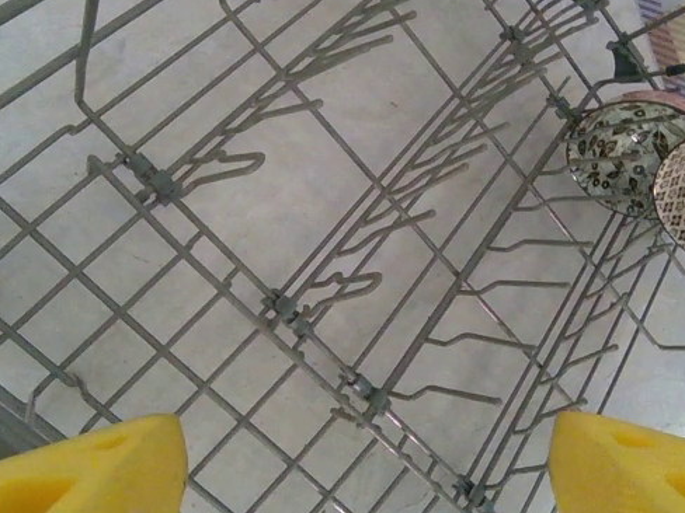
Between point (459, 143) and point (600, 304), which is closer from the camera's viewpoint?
point (459, 143)

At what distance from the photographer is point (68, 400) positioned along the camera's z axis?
304 millimetres

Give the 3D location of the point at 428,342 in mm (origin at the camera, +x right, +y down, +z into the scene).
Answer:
(63, 63, 402)

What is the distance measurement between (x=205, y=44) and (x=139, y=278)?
16.2 cm

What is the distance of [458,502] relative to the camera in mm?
394

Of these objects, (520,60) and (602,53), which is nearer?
(520,60)

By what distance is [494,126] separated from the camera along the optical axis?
1.501 ft

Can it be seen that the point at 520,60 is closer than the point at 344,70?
No

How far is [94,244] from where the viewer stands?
0.322 m

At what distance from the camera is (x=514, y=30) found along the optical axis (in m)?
0.455

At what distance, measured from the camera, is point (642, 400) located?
51.4 cm

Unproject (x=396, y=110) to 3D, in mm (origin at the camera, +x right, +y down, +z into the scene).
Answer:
(43, -117, 433)

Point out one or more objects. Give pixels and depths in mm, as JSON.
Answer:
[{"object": "dark floral bowl", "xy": [630, 153], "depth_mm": 424}]

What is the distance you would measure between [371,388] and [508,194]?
0.675 feet

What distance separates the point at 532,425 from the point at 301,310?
0.206m

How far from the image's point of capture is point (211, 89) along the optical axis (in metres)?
0.361

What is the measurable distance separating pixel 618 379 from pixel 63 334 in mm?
443

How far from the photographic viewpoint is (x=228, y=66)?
37.0 cm
